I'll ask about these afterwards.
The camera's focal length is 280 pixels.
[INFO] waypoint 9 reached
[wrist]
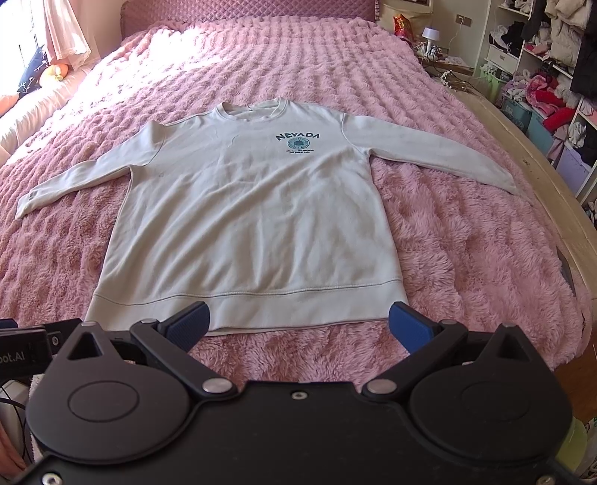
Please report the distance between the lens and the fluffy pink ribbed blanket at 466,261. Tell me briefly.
It's about 34.9 cm away.
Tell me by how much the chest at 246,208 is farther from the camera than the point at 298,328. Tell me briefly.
Something like 10.2 cm.
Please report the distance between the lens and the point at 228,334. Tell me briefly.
Depth: 28.8 cm.
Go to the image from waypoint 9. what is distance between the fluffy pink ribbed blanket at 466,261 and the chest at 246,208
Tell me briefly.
It's about 32.8 cm.
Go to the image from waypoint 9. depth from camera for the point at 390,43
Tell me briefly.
The depth is 122.8 cm.
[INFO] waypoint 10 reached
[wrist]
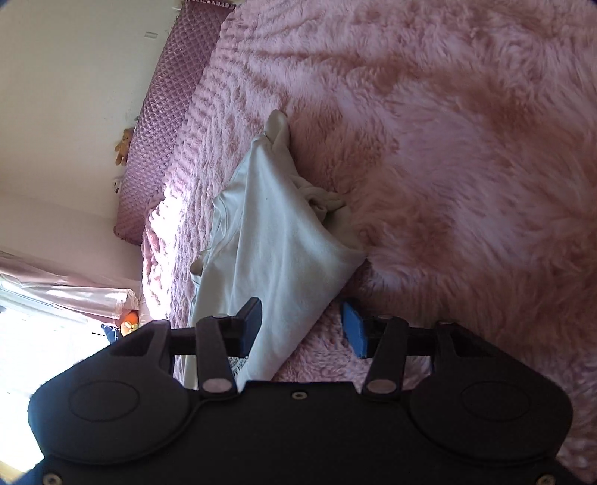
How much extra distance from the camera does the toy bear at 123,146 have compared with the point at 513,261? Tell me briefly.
Roughly 171.5 cm farther from the camera.
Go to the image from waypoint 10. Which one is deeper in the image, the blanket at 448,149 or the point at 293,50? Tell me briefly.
That would be the point at 293,50.
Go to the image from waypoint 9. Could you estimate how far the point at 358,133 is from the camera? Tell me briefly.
Maybe 56.3 cm.
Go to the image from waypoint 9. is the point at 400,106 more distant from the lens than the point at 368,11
no
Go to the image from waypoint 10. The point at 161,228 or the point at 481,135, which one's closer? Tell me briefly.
I'd say the point at 481,135.
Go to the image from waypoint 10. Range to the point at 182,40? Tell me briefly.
That's 133.0 cm.
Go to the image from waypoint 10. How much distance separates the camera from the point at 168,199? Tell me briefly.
Maybe 157.9 cm.
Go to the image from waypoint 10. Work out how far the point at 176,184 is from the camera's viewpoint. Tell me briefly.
About 150.4 cm.
